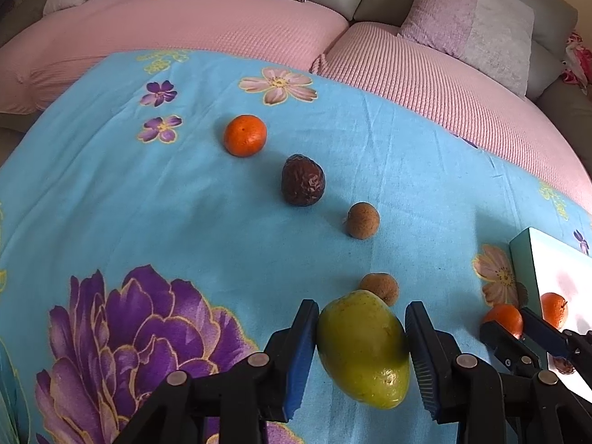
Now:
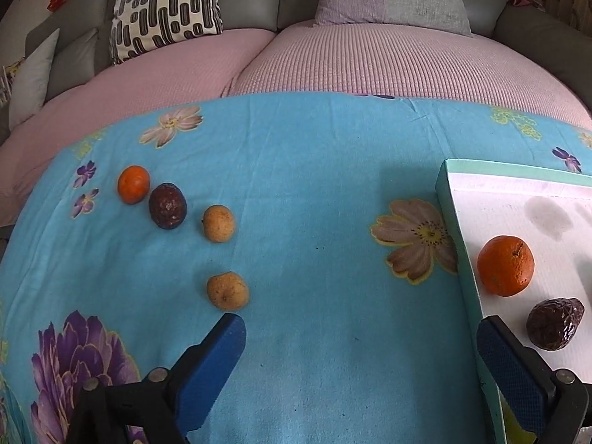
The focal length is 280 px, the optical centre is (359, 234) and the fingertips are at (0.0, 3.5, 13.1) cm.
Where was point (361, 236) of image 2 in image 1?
[466, 266]
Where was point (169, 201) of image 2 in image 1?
[319, 181]
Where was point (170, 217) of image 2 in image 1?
[311, 196]
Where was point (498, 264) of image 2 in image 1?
[552, 311]
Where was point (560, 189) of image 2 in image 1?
[578, 267]
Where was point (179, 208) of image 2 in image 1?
[321, 190]
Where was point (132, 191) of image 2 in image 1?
[247, 143]
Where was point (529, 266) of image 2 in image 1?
[566, 316]
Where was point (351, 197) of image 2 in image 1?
[458, 230]
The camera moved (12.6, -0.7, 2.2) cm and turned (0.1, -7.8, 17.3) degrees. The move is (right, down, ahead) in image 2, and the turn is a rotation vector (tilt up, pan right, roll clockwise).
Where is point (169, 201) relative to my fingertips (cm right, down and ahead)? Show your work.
Same point in image 1: (319, 181)
Lens distortion: too large to triangulate
Depth by eye ≈ 17.0 cm
Right of the camera ≈ -13.9 cm
Down from the camera ≈ -2.4 cm
From the fingertips = (right, down, depth) − fingertips = (-13.9, -2.4, 17.0) − (0.0, 3.5, 13.1) = (-13.9, -5.9, 3.9) cm
Between the fingers? no
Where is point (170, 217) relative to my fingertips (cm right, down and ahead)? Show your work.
Same point in image 1: (311, 196)
Lens distortion: too large to triangulate
Depth by eye ≈ 17.3 cm
Right of the camera ≈ -14.0 cm
Down from the camera ≈ -1.3 cm
From the fingertips = (right, down, depth) − fingertips = (-14.0, -1.3, 17.3) − (0.0, 3.5, 13.1) = (-14.0, -4.8, 4.2) cm
Between the fingers? no
